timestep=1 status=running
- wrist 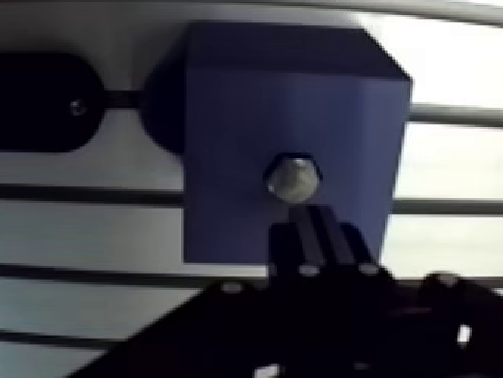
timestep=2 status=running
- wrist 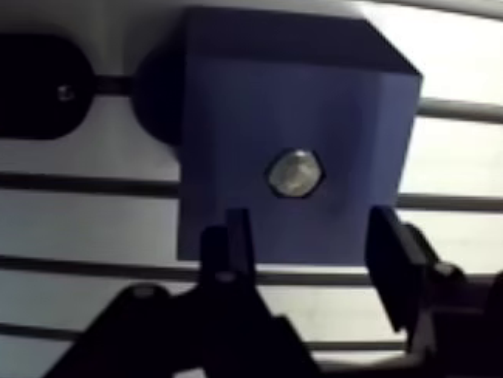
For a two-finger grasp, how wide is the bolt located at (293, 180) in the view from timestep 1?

Approximately 1.8 centimeters

